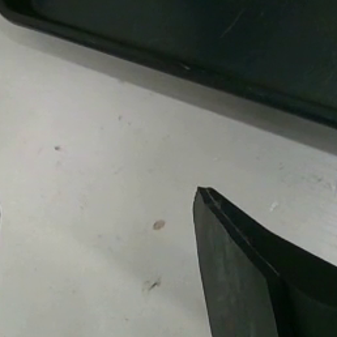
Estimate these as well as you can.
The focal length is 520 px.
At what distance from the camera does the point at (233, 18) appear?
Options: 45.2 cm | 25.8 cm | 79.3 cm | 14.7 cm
25.8 cm

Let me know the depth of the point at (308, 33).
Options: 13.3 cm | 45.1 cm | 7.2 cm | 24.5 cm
24.5 cm

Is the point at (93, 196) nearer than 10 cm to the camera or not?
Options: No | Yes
No

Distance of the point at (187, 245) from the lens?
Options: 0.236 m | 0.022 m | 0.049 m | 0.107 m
0.236 m

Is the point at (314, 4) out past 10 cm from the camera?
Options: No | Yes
Yes

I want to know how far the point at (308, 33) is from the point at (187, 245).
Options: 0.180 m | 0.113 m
0.113 m

